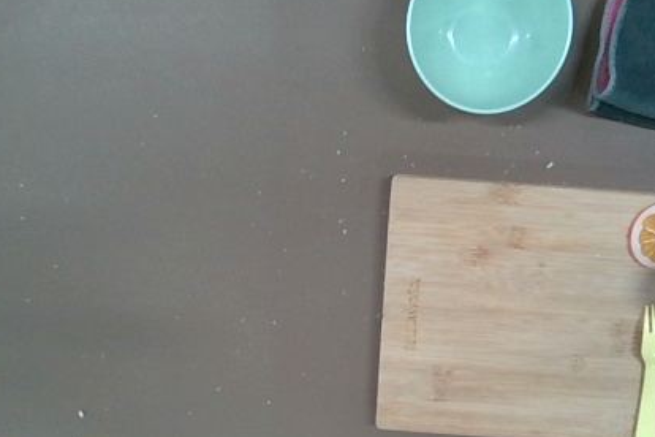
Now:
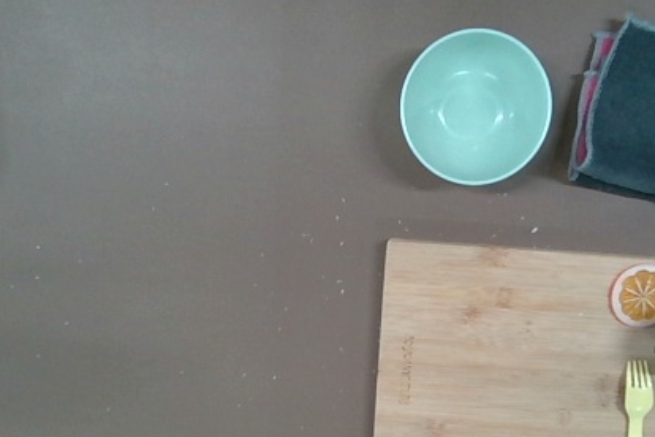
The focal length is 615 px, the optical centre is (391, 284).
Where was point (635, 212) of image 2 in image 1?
out of view
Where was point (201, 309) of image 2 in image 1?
[196, 251]
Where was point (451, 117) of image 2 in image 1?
[462, 40]
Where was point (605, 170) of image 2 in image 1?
[628, 98]
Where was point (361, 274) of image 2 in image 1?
[364, 213]
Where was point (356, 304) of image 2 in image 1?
[359, 245]
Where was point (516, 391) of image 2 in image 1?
[527, 337]
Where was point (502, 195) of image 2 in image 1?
[515, 127]
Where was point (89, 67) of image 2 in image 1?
out of view
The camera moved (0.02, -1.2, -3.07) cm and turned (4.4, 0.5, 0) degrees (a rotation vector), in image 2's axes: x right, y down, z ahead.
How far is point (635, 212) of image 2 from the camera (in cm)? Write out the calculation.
In image 1: out of view, so can't triangulate
Depth by eye ≈ 55.0 cm
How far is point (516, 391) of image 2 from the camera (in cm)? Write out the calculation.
In image 1: (527, 337)
Lens distortion: small
With the camera's turn undone = (527, 337) rotated by (-4.4, -0.5, 0) degrees = (523, 385)
Disparity in x = 523 − 516 = 7 px, too small to triangulate
Depth by eye ≈ 57.4 cm
